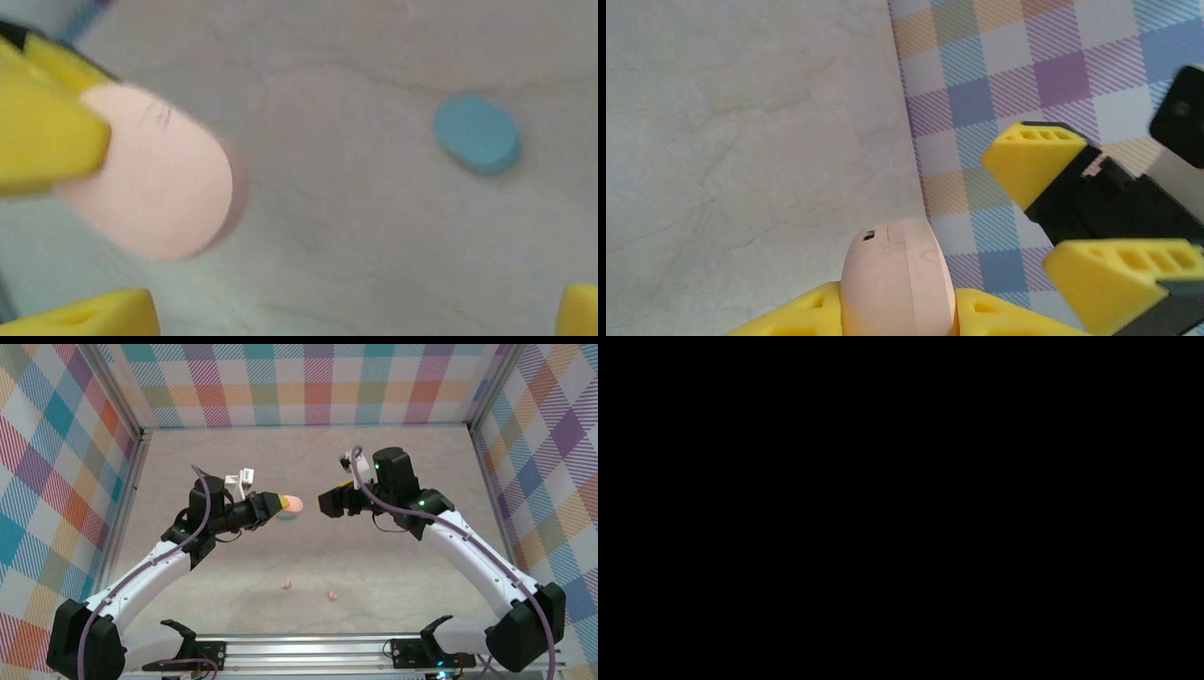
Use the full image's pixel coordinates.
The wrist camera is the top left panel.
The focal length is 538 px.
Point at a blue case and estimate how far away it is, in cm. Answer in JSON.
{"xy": [475, 134], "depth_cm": 34.7}
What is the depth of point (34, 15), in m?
0.66
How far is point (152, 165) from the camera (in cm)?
14.4
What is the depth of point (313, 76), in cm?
45.8
